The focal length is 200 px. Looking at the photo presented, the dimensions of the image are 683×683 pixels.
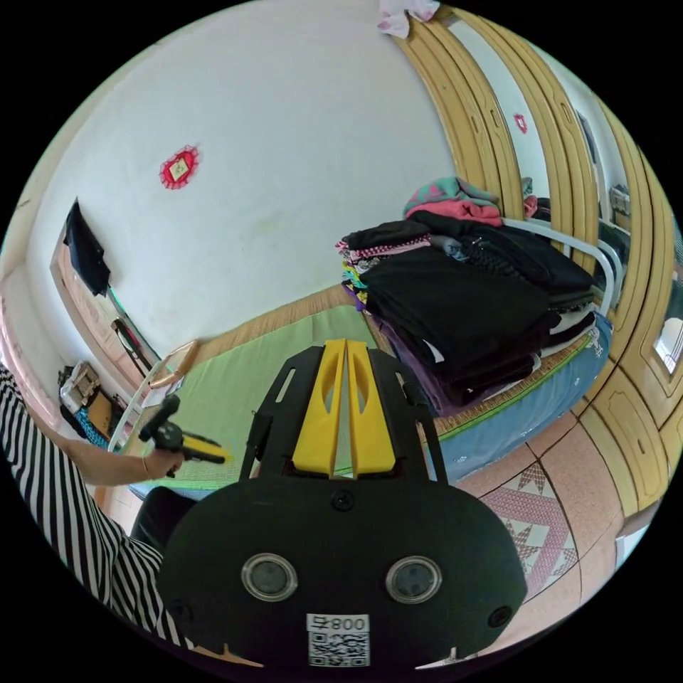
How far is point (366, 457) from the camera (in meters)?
0.062

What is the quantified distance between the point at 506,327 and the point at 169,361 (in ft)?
6.160

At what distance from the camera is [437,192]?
65.2 centimetres

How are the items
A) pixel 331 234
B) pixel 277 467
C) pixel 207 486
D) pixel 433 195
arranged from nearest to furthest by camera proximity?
1. pixel 277 467
2. pixel 207 486
3. pixel 433 195
4. pixel 331 234

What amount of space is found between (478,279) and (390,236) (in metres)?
0.392

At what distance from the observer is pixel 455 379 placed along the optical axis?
1.059 ft

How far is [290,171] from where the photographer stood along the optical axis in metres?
0.777

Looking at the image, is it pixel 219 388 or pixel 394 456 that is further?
pixel 219 388

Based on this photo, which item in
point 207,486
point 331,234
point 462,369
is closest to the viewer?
point 462,369

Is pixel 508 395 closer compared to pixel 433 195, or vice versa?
pixel 508 395

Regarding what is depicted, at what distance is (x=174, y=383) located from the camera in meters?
1.019

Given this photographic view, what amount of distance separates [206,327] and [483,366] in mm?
1594

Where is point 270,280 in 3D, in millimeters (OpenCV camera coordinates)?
(-462, -415, 1143)

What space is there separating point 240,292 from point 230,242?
0.324m

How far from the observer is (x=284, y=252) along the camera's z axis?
1.052 meters

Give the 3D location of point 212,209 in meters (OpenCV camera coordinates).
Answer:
(-0.754, -0.782, 0.817)

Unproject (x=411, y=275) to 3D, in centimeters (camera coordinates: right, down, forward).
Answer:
(15.9, -17.5, 45.2)

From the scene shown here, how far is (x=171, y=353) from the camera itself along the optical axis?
130.2cm

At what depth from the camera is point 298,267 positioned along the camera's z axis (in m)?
1.118

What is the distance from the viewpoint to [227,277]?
3.536ft

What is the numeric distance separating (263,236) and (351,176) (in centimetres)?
58.3

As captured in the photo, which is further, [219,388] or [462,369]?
[219,388]

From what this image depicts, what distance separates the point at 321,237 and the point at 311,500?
119.6cm
